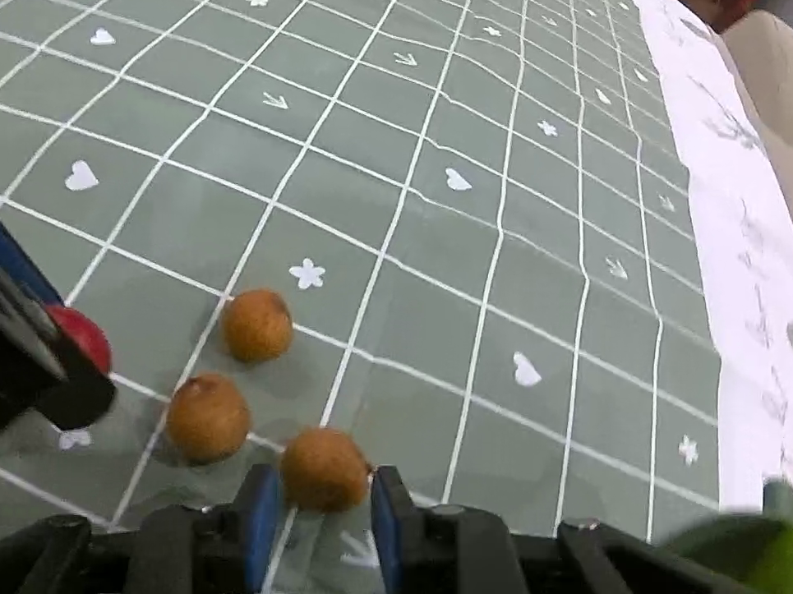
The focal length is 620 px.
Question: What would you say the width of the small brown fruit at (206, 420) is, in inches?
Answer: 1.0 in

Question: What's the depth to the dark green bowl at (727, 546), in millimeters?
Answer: 145 mm

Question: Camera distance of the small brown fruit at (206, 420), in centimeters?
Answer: 17.4 cm

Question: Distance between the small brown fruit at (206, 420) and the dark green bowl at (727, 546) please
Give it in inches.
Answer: 6.3 in

